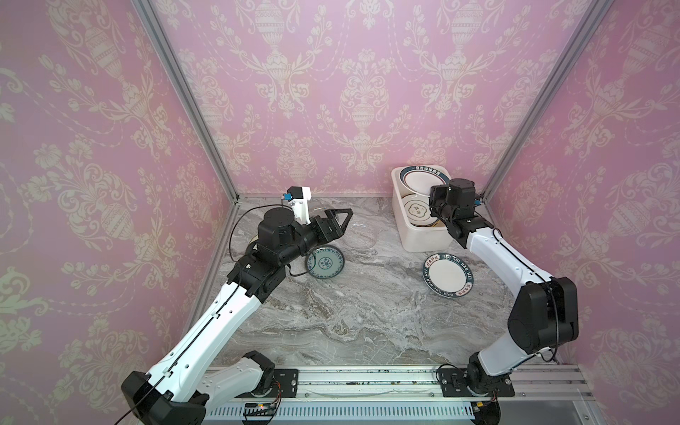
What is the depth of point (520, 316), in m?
0.477
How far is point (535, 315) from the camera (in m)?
0.448
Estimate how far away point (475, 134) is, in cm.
102.7
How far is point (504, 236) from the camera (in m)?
1.149
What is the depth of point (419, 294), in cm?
93.3
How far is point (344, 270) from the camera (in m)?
0.991
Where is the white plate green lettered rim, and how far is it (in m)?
(447, 275), 0.988 m
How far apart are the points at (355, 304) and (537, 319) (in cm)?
55.8
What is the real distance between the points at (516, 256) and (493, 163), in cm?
74.8
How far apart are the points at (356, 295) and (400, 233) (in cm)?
32.4
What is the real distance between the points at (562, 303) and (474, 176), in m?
0.841
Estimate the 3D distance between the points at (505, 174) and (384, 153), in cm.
54.0
